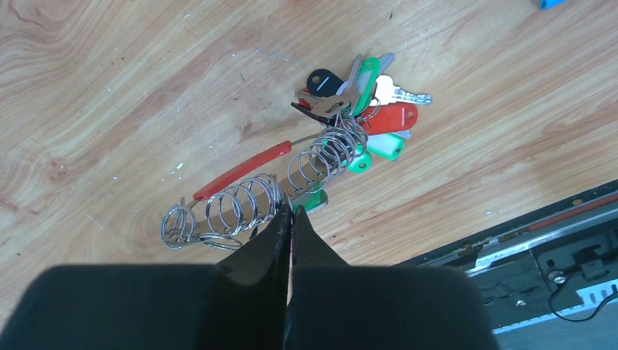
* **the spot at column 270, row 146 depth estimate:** 27.2 centimetres
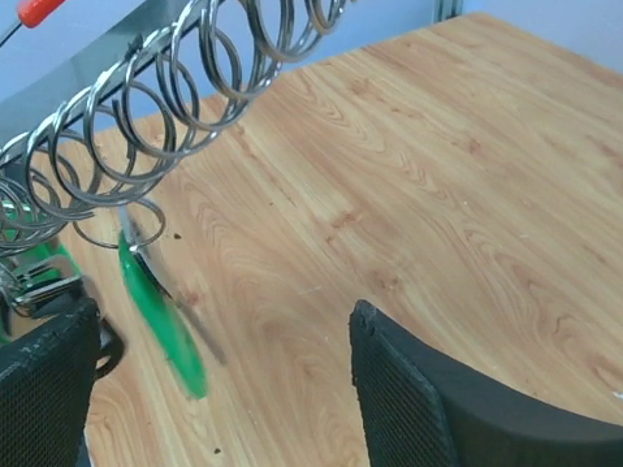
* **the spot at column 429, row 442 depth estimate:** 8.4 centimetres
